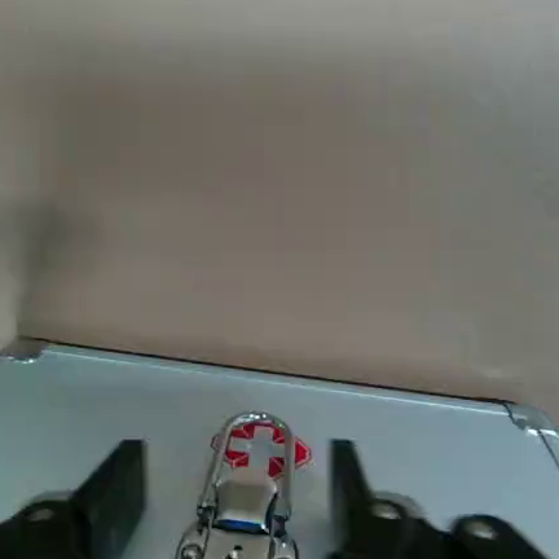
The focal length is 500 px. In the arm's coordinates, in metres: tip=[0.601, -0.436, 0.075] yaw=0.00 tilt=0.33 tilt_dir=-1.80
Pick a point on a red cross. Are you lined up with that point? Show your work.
Red cross: pixel (258, 452)
Spot straight below the gripper: (239, 461)
Gap right in the picture ≈ 0.005 m
Gap up in the picture ≈ -0.006 m
Picture right, in the arm's axes = (cos(yaw), sin(yaw)) = (cos(0.00), sin(0.00)) = (1.000, 0.000)
Picture up, in the arm's axes = (-sin(yaw), cos(yaw)) = (0.000, 1.000)
Move = gap right * picture right + gap up * picture up = 0.005 * (1.000, 0.000) + (-0.006) * (0.000, 1.000) = (0.005, -0.006) m
Goal = tip + move = (0.601, -0.436) + (0.005, -0.006) = (0.606, -0.442) m
Distance to move = sqrt(0.005^2 + (-0.006)^2) = 0.008 m
Lined up (within 0.02 m)? 0.008 < 0.02, so yes
